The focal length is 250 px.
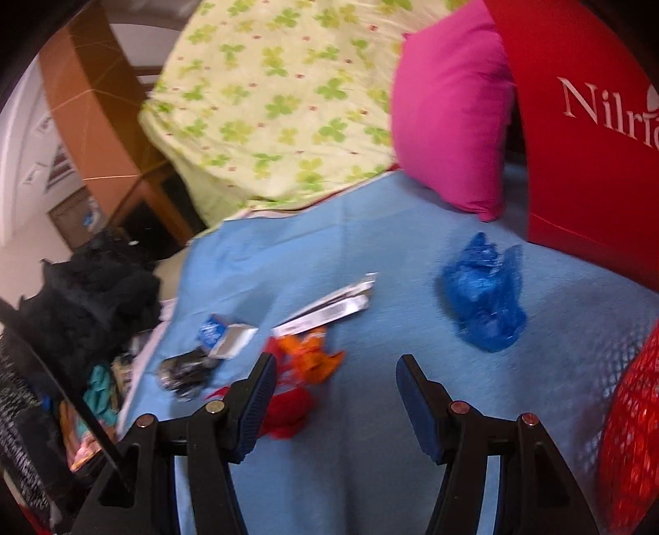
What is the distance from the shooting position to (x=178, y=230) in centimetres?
88.8

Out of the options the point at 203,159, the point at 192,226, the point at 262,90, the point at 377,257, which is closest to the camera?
the point at 377,257

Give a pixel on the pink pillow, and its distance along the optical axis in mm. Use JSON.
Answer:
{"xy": [449, 115], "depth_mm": 247}

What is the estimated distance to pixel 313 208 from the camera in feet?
2.08

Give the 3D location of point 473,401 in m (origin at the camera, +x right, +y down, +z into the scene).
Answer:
(0.105, 0.084, 0.157)

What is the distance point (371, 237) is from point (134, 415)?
1.913ft

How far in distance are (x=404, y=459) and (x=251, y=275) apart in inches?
17.83

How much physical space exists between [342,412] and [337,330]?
9.2cm

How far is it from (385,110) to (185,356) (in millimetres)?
840

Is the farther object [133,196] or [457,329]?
[133,196]

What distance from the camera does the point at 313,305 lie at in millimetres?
270

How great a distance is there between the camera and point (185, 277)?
639mm

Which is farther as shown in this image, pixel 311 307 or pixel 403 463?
pixel 311 307

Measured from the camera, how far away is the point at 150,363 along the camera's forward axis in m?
0.47

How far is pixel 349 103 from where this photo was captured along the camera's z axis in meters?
0.67

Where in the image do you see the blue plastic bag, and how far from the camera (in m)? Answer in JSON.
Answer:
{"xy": [485, 296], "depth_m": 0.170}

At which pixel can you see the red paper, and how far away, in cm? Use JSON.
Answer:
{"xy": [288, 411], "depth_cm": 19.9}

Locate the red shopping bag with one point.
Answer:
(592, 164)

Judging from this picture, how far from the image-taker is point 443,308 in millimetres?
232

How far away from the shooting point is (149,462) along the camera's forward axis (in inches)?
1.73

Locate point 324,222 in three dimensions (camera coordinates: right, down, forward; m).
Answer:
(-0.020, -0.140, 0.516)

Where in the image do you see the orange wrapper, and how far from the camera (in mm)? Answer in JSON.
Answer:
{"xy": [309, 358], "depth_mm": 231}
